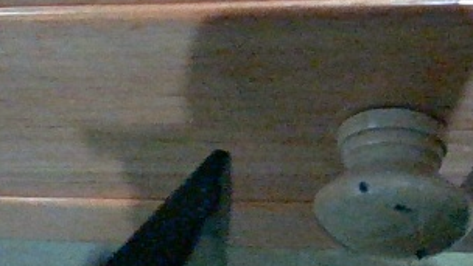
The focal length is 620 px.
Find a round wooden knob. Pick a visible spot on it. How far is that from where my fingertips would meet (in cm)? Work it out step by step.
Where the fingertips would meet: at (363, 177), depth ≈ 10.2 cm
Round wooden knob: at (395, 190), depth ≈ 9.0 cm
Forward = object depth - fingertip depth = 9.0 - 10.2 = -1.2 cm
Right of the fingertips ≈ 0.4 cm
Down from the fingertips ≈ -0.1 cm
Distance = sqrt(forward^2 + right^2 + down^2) = sqrt((-1.2)^2 + 0.4^2 + (-0.1)^2) = 1.3 cm
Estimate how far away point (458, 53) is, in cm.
9.1
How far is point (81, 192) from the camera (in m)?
0.14
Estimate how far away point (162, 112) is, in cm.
10.7
